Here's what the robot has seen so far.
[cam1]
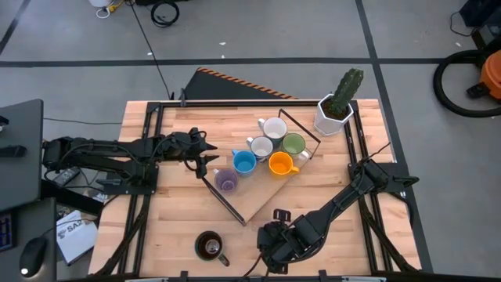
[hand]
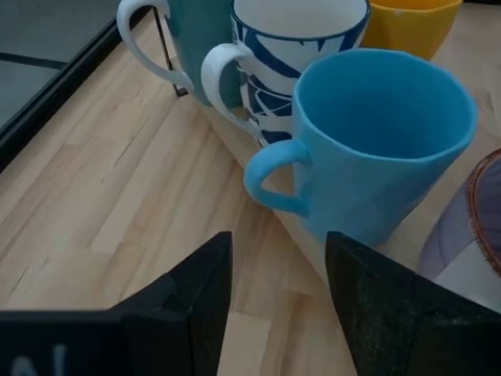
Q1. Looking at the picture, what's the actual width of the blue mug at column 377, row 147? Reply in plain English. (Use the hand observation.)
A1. The blue mug at column 377, row 147 is roughly 7.6 centimetres across.

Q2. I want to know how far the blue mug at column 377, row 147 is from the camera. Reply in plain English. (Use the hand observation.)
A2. Measured from the camera, the blue mug at column 377, row 147 is 22.0 centimetres away.

